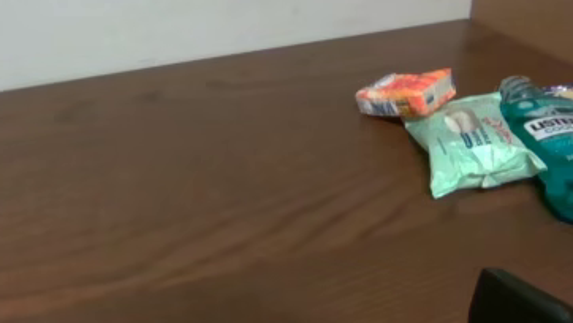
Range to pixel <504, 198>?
15.6 inches
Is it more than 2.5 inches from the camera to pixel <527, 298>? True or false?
true
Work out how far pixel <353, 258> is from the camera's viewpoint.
13.4 inches
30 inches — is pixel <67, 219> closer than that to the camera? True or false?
true
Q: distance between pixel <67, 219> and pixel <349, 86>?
12.4 inches
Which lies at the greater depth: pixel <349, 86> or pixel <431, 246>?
pixel <349, 86>
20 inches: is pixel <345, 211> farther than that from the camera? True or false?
false
